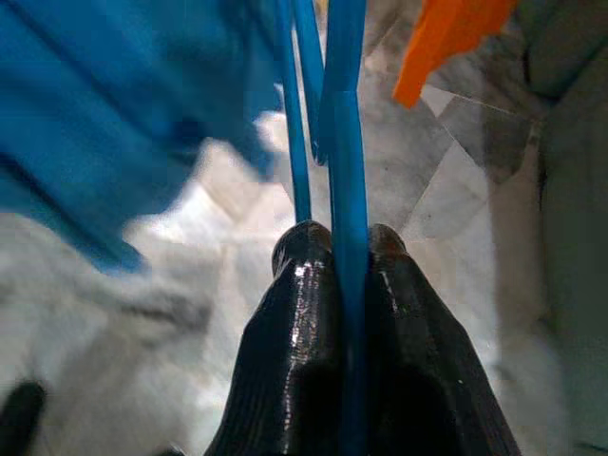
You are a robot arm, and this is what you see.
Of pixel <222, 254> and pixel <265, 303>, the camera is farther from pixel <222, 254>.
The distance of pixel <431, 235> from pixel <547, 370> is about 36.7 cm.
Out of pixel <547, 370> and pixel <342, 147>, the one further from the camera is pixel <547, 370>.
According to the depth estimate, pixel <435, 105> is 96.2 cm from the camera.
